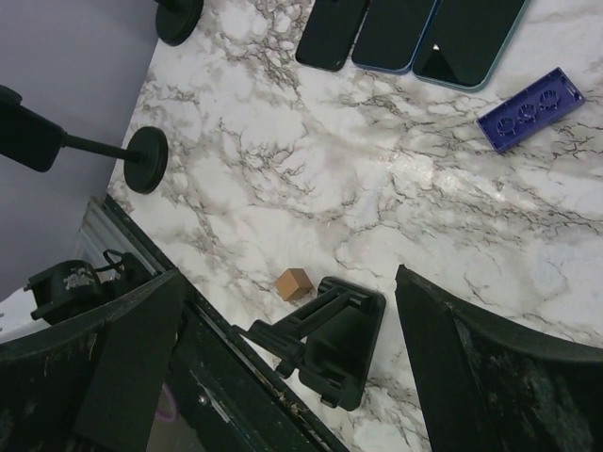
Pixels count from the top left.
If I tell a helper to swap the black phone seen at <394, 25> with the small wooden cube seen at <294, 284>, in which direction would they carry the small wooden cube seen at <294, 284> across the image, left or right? right
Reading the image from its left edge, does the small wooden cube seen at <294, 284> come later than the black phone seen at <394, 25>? no
